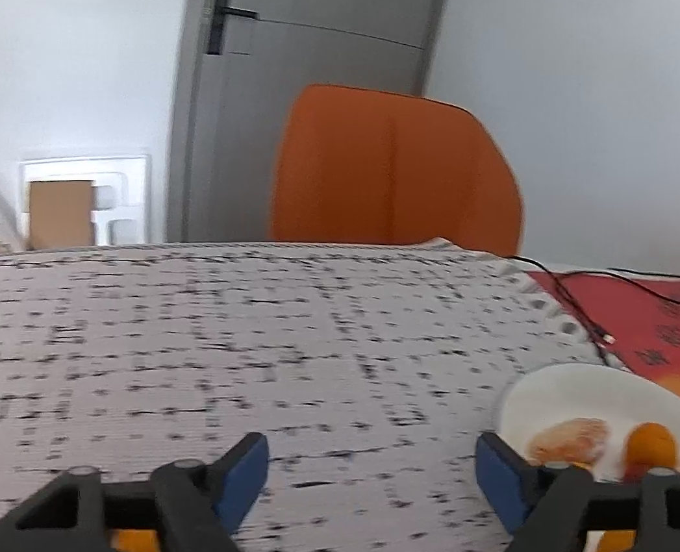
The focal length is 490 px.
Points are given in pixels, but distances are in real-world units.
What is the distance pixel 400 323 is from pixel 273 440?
0.546 feet

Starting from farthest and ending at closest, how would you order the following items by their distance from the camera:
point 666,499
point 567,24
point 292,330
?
point 567,24, point 292,330, point 666,499

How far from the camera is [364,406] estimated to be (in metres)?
0.294

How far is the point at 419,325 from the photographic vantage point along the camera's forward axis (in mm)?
390

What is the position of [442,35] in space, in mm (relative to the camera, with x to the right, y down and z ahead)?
(351, -879, 1568)

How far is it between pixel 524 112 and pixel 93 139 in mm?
1338

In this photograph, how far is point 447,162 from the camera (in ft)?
2.708

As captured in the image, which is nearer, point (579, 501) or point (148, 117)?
point (579, 501)

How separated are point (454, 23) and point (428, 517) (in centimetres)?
167.0

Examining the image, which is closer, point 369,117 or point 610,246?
point 369,117

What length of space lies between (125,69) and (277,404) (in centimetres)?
147.3

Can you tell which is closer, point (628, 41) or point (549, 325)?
point (549, 325)

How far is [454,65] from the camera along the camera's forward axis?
1.513 m

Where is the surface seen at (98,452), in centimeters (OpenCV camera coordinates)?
(-13.0, 8.9, 22.1)

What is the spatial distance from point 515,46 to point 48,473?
4.689ft

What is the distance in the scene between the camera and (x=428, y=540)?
0.688 ft

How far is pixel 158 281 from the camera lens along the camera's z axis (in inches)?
15.47

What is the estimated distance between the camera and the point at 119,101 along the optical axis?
4.597 ft

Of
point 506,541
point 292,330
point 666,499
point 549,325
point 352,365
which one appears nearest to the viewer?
point 666,499

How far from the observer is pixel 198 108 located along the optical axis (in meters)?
1.485

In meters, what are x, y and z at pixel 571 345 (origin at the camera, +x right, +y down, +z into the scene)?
(0.212, 0.061, 0.404)

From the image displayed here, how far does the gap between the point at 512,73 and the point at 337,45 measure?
2.007 ft

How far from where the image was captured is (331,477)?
0.787ft
